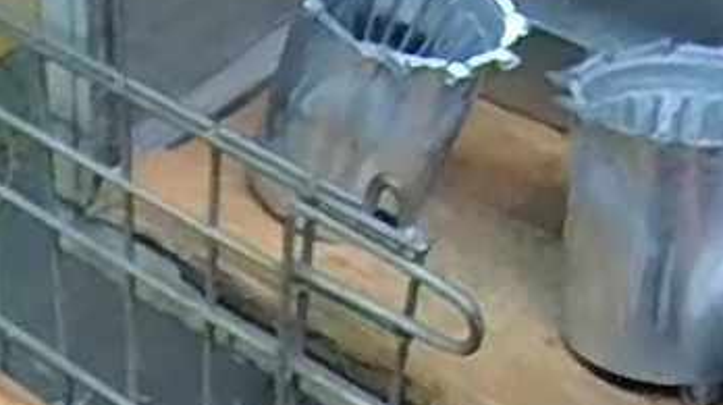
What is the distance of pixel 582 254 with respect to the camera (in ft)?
1.757

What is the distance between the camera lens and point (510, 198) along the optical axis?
0.656 meters

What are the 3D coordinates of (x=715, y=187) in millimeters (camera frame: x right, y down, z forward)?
(135, -5, 496)

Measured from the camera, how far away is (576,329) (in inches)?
21.74

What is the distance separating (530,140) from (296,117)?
166 millimetres

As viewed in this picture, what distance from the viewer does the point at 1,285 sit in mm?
691

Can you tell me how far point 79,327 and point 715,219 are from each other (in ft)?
1.090

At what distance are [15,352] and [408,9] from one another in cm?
29.8

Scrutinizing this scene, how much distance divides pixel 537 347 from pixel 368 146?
115 millimetres

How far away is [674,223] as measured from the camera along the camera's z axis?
19.89 inches

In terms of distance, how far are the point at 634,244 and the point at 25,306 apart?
0.340m

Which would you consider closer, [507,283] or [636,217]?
[636,217]

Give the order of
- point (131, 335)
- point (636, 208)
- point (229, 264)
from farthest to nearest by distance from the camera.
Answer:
point (131, 335) → point (229, 264) → point (636, 208)

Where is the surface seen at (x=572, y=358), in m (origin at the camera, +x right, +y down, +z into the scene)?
(0.091, 0.067, 0.555)

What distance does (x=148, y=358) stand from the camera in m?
0.640

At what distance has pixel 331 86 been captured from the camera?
0.546 metres

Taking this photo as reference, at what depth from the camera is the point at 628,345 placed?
0.536m

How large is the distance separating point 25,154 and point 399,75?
20.8 cm

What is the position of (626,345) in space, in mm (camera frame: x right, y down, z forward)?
(110, 60, 537)

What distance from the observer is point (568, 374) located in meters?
0.550

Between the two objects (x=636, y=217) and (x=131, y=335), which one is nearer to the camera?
(x=636, y=217)

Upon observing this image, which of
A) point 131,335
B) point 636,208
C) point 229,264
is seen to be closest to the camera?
point 636,208

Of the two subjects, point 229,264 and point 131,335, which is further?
point 131,335
